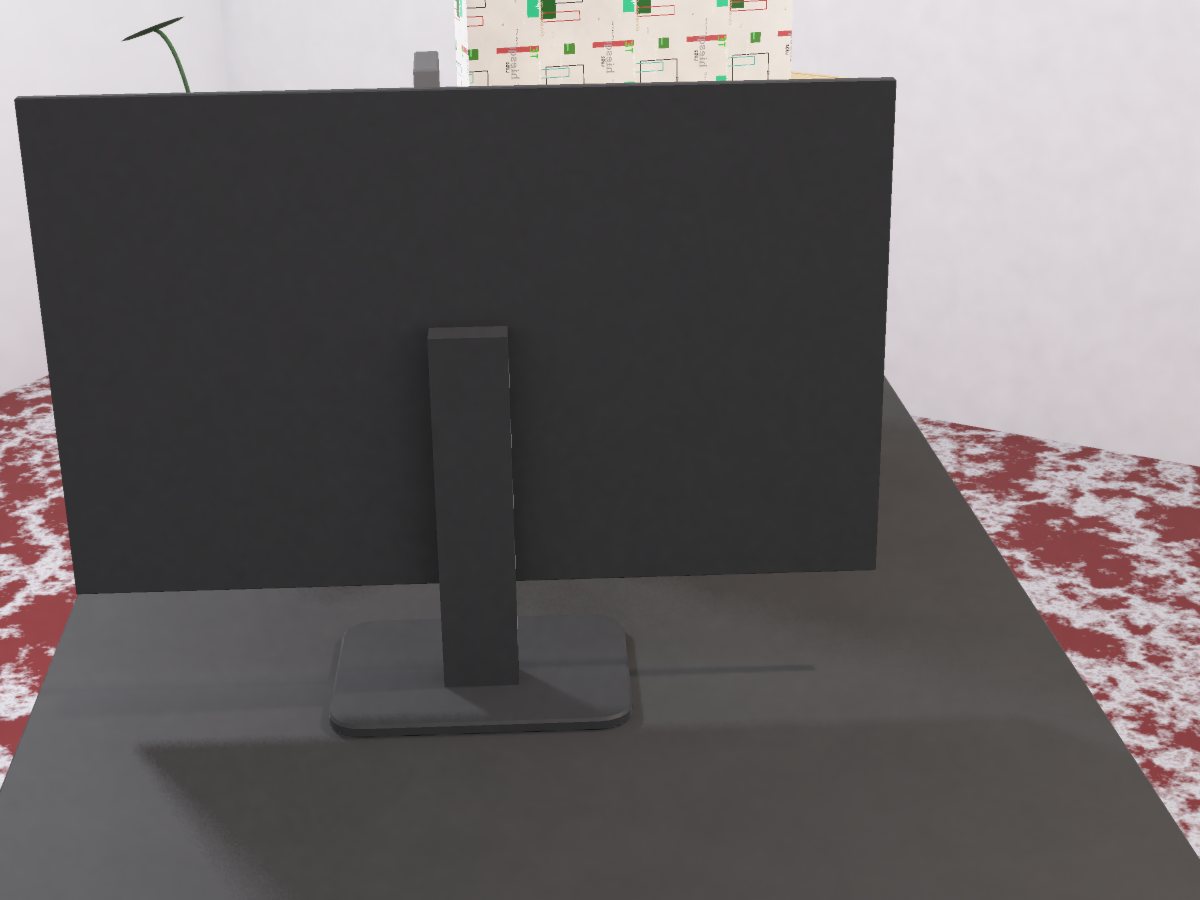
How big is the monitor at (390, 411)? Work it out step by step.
True size ≈ 58.8 cm
Edge pixels: (54, 419), (882, 401)
Apparent size = √((882 − 54)² + (419 − 401)²) = 828 px
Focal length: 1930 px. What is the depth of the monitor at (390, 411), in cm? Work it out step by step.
Depth = focal length × true size ÷ apparent size = 1930 × 58.8 ÷ 828 = 137.1 cm
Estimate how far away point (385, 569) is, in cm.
141.5
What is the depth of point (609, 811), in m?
1.281
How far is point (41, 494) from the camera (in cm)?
418.6
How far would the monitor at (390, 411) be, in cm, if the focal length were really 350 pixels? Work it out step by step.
Depth = focal length × true size ÷ apparent size = 350 × 58.8 ÷ 828 = 24.9 cm
